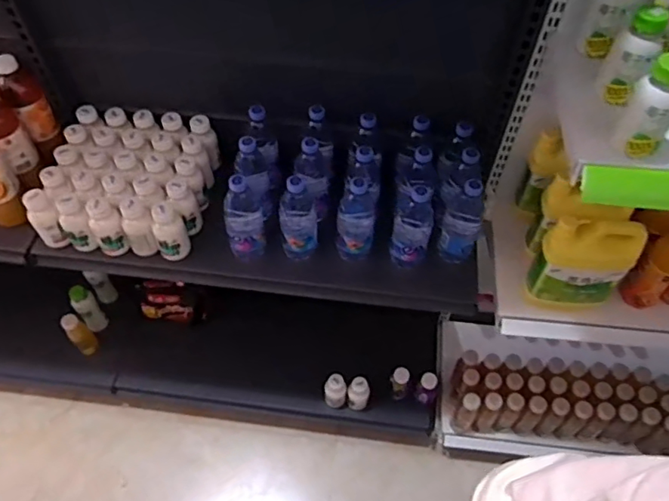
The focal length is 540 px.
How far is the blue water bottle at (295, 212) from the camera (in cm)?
101.5
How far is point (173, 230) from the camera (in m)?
1.000
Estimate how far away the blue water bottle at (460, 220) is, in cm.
100.3
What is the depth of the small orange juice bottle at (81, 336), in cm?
151.6
